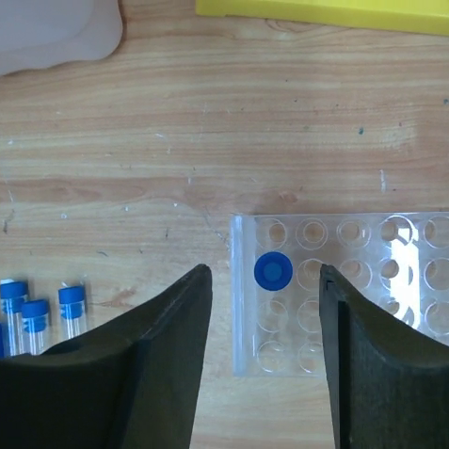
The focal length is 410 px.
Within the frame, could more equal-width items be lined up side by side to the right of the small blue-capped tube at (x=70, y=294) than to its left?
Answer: yes
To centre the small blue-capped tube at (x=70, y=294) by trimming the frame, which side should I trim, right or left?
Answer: right
